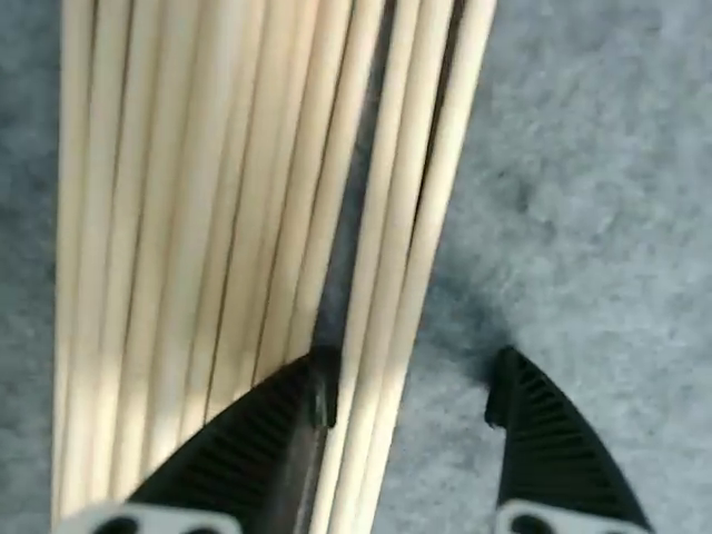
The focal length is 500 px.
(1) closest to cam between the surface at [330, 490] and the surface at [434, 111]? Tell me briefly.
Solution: The surface at [434, 111] is closer.
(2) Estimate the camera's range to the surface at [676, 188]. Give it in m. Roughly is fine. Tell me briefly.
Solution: Maybe 0.10 metres.
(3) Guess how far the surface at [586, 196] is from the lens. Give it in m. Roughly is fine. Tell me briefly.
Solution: Somewhere near 0.10 metres.
